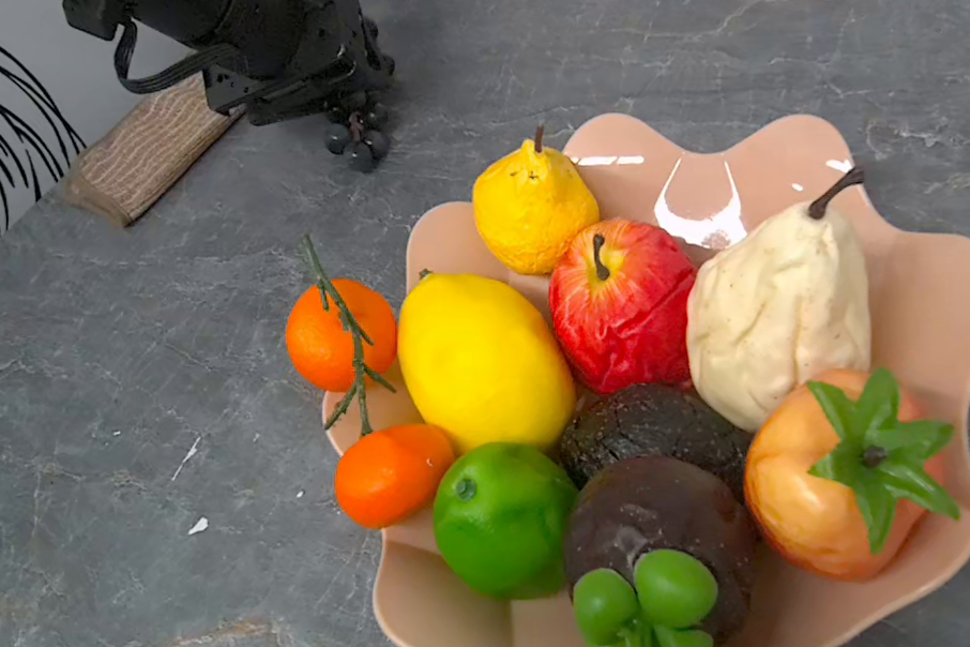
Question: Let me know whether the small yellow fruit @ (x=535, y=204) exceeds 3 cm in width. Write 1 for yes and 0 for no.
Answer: 1

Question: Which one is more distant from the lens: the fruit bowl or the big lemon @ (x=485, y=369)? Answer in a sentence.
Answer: It would be the fruit bowl.

